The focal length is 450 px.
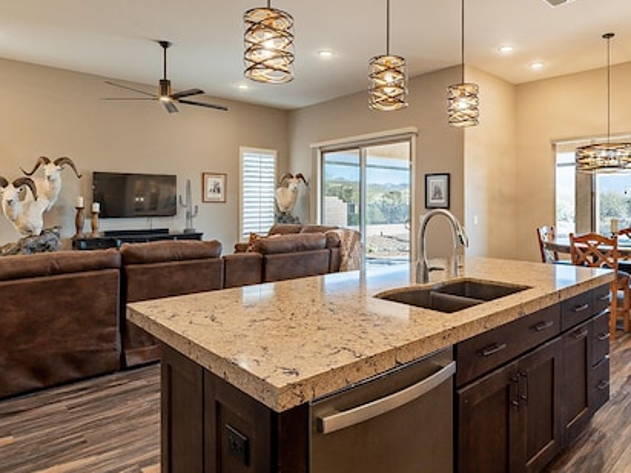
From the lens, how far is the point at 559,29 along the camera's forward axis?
172 inches

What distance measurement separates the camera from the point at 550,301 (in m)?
1.93

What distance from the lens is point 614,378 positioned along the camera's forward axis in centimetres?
323

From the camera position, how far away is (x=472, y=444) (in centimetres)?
164

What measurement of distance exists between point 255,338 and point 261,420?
308 mm

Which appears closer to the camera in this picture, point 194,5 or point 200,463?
point 200,463

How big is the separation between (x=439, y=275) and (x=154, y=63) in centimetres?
538

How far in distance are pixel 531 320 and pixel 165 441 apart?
4.90 feet

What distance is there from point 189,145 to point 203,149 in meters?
0.24

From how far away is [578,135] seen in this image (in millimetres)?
5756

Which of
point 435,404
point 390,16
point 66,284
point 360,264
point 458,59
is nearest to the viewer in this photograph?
point 435,404

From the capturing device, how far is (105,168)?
7.09m

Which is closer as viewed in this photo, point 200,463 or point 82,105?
point 200,463

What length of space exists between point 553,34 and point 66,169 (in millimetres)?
6552

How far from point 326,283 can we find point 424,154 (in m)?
4.34

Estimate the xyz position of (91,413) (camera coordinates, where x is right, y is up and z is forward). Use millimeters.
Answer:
(-1361, -1088, 3150)

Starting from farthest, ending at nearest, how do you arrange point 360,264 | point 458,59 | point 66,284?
point 360,264
point 458,59
point 66,284

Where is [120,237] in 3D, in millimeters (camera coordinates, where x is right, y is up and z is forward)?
(-2703, 18, 6917)

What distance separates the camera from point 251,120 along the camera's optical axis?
8.43 meters

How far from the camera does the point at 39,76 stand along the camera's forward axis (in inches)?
259

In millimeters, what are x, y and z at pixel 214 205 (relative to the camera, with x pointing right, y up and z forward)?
(-1691, 568, 8136)

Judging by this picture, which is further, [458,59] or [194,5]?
[458,59]

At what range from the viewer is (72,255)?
360 centimetres
